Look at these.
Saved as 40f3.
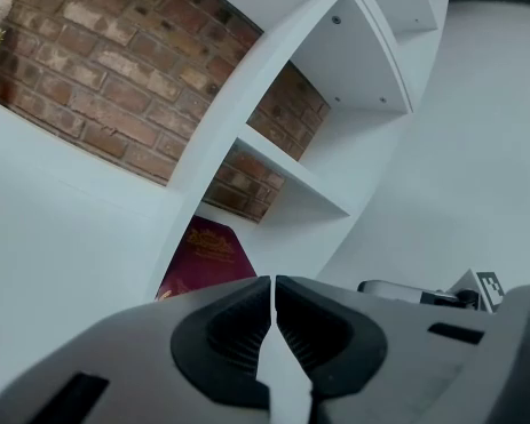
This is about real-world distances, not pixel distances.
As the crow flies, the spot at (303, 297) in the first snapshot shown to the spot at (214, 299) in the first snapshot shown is 44 mm.
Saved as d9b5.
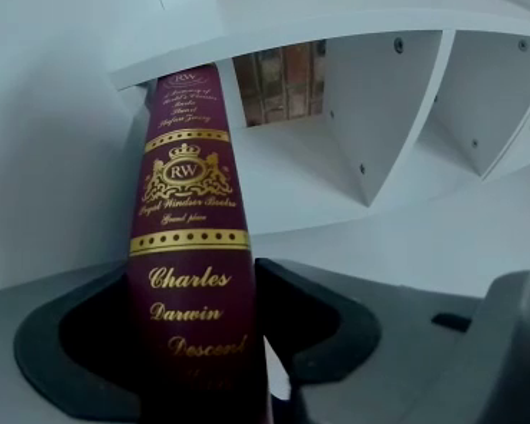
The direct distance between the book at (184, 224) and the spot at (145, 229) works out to 16 mm.
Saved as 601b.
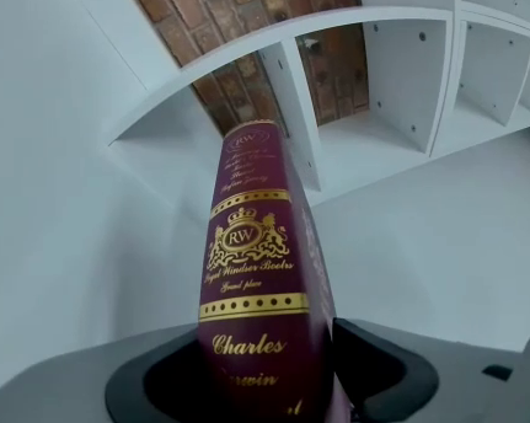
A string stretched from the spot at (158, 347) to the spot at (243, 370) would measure 39 mm.
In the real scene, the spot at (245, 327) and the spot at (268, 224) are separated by 50 mm, point to point.
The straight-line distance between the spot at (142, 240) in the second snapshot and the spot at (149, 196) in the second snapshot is 17 mm.
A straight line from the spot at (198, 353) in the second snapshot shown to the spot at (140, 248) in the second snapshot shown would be 40 mm long.
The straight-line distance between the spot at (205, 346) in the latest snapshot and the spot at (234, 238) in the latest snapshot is 53 mm.
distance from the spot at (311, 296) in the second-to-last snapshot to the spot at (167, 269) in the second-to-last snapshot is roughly 46 mm
